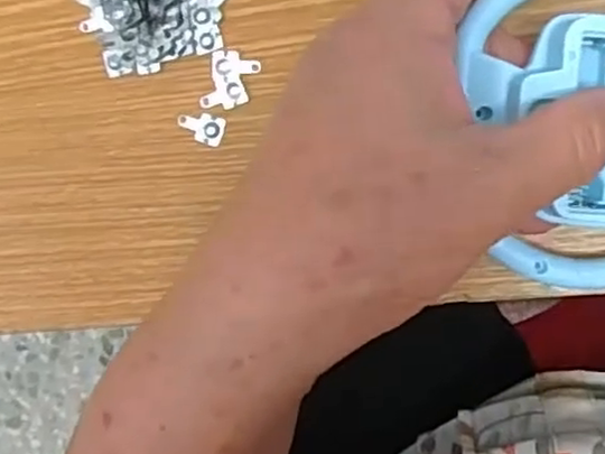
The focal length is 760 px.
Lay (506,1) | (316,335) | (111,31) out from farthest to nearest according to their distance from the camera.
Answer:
1. (111,31)
2. (506,1)
3. (316,335)

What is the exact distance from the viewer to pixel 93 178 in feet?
0.90

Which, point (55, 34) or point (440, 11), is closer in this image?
point (440, 11)

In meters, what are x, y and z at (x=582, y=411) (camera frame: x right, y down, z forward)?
(0.122, 0.081, 0.329)

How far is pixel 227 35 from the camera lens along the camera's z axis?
26.5cm

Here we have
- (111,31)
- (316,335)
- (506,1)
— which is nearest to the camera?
(316,335)

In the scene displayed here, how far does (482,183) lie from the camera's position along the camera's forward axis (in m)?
0.18

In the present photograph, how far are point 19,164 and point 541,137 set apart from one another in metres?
0.19

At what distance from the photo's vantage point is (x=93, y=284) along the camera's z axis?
279 millimetres

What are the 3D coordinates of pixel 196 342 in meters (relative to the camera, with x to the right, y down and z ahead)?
(-0.025, 0.028, 0.187)

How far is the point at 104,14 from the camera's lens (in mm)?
269

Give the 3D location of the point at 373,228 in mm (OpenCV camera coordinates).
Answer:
(16, 0, 174)

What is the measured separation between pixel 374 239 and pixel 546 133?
55 millimetres

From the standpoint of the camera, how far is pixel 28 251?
0.28 metres

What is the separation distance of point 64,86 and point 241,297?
0.446 ft

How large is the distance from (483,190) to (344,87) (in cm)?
4.2

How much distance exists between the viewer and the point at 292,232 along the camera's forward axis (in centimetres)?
17.9

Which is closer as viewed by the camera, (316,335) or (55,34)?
(316,335)

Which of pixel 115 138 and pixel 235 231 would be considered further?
pixel 115 138

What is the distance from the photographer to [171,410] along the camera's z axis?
18.9 cm

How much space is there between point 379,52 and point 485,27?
0.178 feet

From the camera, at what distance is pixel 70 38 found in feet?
0.89

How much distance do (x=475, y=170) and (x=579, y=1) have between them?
3.90 inches
